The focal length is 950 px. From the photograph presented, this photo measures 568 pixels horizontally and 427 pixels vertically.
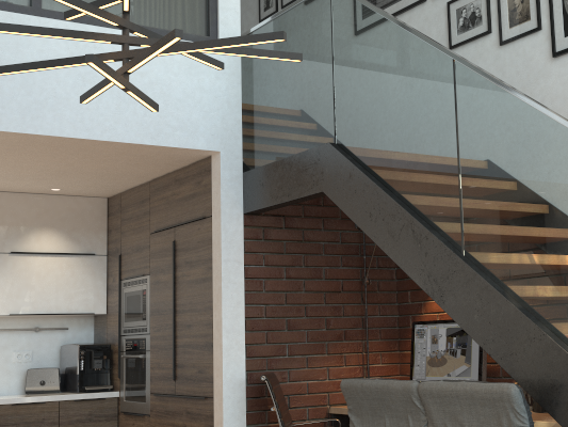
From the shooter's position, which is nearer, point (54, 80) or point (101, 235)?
point (54, 80)

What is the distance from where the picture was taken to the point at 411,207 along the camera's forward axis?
4652 mm

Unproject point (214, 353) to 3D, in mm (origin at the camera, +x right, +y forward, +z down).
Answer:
(-431, 6038, 882)

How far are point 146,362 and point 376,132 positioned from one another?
116 inches

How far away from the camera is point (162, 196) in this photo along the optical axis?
6906 millimetres

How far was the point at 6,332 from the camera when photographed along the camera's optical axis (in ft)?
25.2

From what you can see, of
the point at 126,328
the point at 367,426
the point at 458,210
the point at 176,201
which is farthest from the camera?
the point at 126,328

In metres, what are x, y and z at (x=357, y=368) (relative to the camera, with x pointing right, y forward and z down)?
(0.50, 6.42, 1.05)

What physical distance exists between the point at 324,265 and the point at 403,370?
0.94 meters

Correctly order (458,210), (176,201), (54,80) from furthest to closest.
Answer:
(176,201)
(54,80)
(458,210)

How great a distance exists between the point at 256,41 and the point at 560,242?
5.31 ft

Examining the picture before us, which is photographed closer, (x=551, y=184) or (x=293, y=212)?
(x=551, y=184)

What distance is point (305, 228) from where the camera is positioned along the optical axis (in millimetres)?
6368

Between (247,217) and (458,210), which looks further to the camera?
(247,217)

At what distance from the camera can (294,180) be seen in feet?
18.3

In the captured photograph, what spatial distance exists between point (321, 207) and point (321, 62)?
4.19 feet

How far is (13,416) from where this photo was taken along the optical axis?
7066mm

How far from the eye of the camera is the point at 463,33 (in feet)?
20.1

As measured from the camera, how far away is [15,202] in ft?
24.7

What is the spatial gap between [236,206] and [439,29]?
1842 millimetres

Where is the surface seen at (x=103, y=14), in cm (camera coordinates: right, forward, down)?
(-55, 298, -62)

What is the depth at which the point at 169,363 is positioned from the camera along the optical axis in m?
6.64

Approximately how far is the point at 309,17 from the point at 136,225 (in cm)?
246
